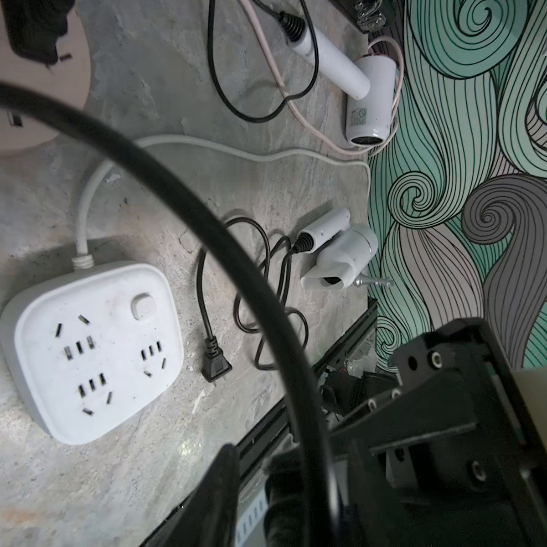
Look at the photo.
From the viewpoint of someone looking out from the camera, is the square white socket hub on their right or left?
Left
Suppose the black plug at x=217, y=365 is rotated so it points at the square white socket hub. Does it then point right or left in the camera's view?
Left
